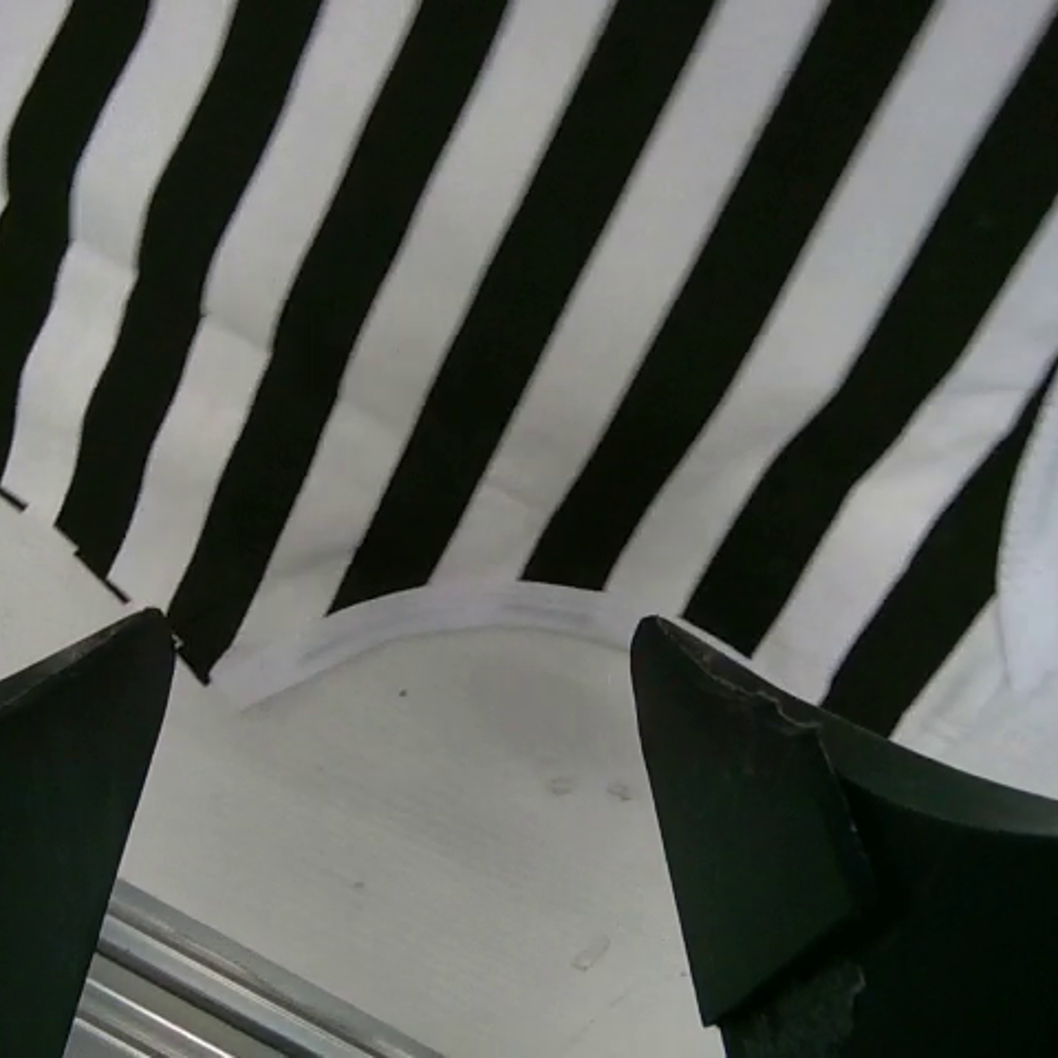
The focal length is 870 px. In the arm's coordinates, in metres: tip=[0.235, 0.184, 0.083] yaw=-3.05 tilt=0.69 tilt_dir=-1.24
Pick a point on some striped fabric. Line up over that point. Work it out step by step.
Striped fabric: at (677, 307)
Going straight down, the gripper lands at: (464, 549)
Offset right in the image: about 0.048 m
Offset up in the image: about 0.059 m
Image right, in the arm's axes = (cos(yaw), sin(yaw)) = (cos(-3.05), sin(-3.05)) = (-0.996, -0.091)
Image up, in the arm's axes = (-sin(yaw), cos(yaw)) = (0.091, -0.996)
Move = offset right * image right + offset up * image up = 0.048 * (-0.996, -0.091) + 0.059 * (0.091, -0.996) = (-0.042, -0.063) m
Target = tip + move = (0.235, 0.184) + (-0.042, -0.063) = (0.193, 0.121) m
Distance to move = sqrt((-0.042)^2 + (-0.063)^2) = 0.076 m
Lined up already (within 0.02 m)? 0.076 >= 0.02, so no
